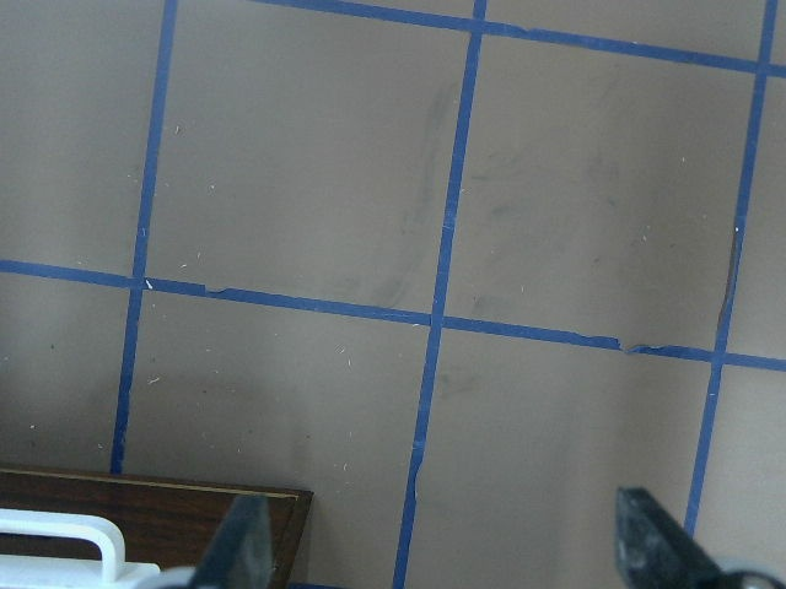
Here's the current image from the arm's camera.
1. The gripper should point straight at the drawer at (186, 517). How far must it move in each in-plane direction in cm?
left: 16.4; down: 12.6
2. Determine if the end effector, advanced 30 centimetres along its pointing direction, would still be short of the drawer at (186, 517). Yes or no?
no
